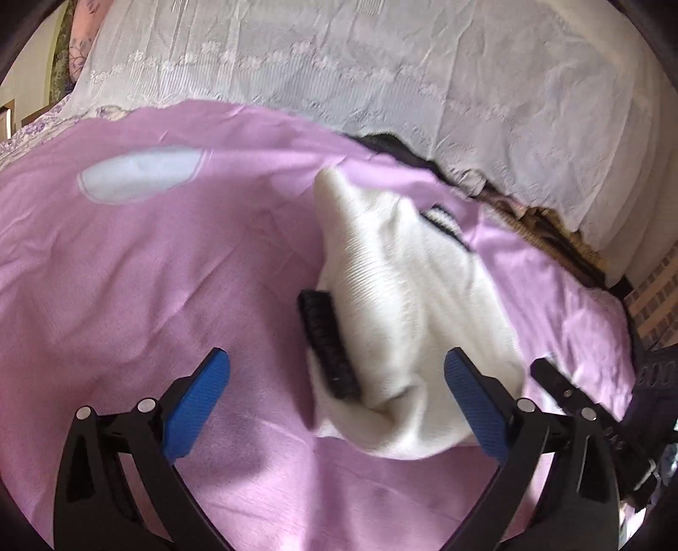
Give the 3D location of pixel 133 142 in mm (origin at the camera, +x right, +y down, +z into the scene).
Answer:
(-284, -190, 242)

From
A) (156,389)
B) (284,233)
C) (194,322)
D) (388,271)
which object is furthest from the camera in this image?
(284,233)

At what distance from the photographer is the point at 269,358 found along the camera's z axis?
135 millimetres

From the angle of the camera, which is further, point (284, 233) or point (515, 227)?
point (515, 227)

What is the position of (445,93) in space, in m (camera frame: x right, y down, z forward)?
(0.230, -0.394, 0.415)

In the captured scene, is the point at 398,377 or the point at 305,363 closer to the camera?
the point at 398,377

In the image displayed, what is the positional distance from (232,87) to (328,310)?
58.0 cm

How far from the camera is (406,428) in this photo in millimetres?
95

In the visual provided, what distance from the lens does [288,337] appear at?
0.150 metres

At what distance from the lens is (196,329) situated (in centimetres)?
13.1

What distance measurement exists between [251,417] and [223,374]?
2.9 cm

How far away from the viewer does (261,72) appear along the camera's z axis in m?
0.416

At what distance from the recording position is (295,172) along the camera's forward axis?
10.80 inches

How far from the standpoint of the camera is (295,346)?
0.148m

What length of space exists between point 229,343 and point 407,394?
3.79 inches

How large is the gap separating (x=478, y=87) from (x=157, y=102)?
27.97 inches

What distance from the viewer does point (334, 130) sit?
510 mm

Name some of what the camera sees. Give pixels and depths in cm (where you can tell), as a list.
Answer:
- purple sheet [170, 276]: 14.5 cm
- white lace cover [382, 64]
- white sock [403, 288]: 15.6 cm
